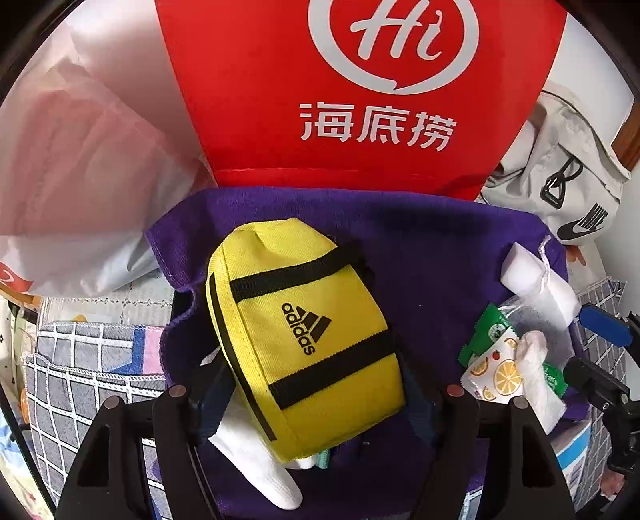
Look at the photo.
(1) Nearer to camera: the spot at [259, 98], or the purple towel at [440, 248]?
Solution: The spot at [259, 98]
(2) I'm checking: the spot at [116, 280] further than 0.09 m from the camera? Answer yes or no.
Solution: Yes
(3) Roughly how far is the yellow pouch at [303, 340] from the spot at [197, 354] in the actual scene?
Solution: ~0.065 m
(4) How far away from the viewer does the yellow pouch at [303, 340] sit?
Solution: ~0.097 m
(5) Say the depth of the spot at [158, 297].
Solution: ~0.166 m
